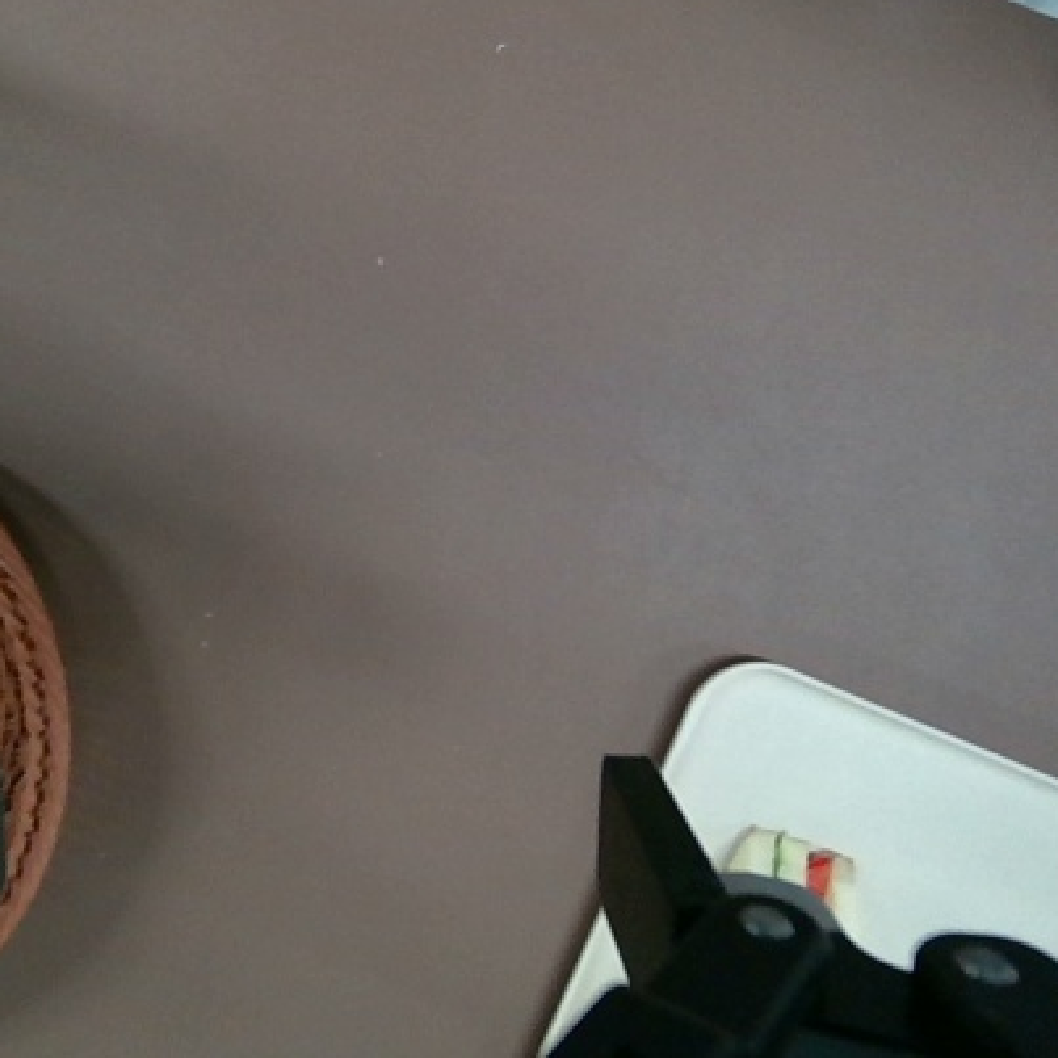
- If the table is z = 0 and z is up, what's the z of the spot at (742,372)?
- 0.000m.
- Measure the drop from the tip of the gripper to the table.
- 0.311m.
